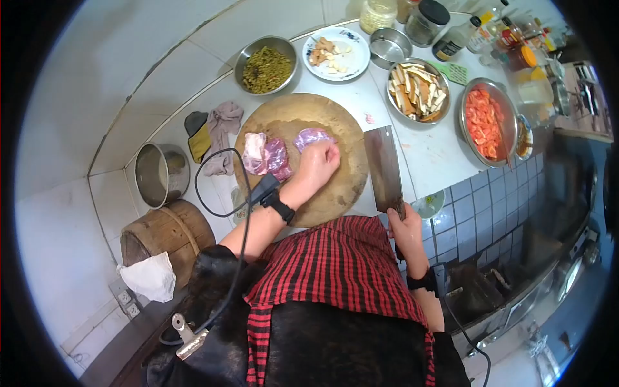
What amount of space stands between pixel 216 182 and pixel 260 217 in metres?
0.375

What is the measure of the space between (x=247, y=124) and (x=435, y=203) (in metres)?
1.092

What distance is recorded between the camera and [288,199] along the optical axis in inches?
14.61

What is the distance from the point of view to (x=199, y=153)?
0.580m

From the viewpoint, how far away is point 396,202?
40.1 centimetres

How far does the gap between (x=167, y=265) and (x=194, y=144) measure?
0.397 meters

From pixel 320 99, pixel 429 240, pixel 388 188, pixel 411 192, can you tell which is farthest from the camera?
pixel 429 240

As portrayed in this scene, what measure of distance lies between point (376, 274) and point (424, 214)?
0.986m

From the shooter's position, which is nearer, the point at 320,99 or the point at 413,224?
the point at 413,224

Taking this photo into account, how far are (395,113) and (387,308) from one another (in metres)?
0.499

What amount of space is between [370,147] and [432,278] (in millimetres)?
324

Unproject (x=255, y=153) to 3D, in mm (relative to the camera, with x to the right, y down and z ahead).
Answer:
(-157, -103, 482)

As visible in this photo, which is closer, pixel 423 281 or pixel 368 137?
pixel 423 281

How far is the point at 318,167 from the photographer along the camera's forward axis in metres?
0.391

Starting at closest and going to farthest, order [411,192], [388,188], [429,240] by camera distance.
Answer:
1. [388,188]
2. [411,192]
3. [429,240]

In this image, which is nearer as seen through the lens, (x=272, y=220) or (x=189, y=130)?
(x=272, y=220)

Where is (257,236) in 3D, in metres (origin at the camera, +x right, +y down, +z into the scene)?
(-0.106, 0.076, 0.338)

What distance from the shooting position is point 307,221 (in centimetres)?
54.2

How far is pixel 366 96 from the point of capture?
1.663ft

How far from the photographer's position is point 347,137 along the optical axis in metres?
0.483

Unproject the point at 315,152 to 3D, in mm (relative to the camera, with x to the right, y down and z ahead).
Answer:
(-4, -81, 388)

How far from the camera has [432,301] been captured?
32.0cm

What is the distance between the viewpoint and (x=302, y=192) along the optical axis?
37.9 centimetres
